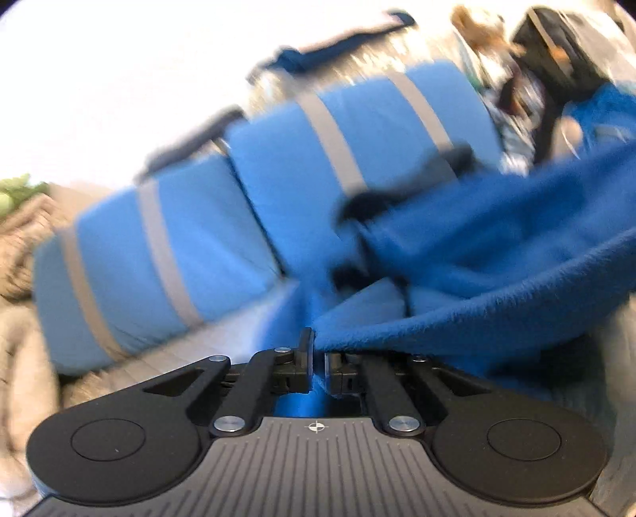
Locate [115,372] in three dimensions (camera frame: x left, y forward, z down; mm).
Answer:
(465, 546, 239)

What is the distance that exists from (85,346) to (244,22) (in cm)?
105.4

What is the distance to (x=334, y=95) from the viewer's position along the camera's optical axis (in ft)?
1.935

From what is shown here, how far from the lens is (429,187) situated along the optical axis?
16.57 inches

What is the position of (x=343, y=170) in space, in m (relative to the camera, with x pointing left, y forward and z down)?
(-0.055, 0.576, -0.199)

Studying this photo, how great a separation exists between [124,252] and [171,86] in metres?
0.608

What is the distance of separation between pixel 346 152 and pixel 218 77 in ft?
1.871

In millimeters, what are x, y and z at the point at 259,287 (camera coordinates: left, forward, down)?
(113, 590, 36)

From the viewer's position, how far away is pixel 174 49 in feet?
2.318

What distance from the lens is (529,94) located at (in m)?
0.496

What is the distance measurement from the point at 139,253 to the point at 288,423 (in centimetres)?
60.5

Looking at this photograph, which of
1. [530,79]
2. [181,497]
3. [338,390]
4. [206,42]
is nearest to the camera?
[181,497]

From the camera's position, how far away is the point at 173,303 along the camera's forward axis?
563 millimetres

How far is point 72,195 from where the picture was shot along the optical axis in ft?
2.625

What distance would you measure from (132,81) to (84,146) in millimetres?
288

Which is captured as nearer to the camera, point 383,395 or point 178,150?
point 383,395

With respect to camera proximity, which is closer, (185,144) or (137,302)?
(137,302)

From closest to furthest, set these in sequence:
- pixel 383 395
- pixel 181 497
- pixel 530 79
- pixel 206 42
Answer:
pixel 181 497 < pixel 383 395 < pixel 530 79 < pixel 206 42

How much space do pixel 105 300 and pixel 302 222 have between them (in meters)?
0.461

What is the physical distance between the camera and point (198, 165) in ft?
2.010

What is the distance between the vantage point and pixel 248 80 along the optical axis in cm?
79.8

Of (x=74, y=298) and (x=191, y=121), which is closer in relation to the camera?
(x=74, y=298)

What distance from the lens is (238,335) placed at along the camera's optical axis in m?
0.523
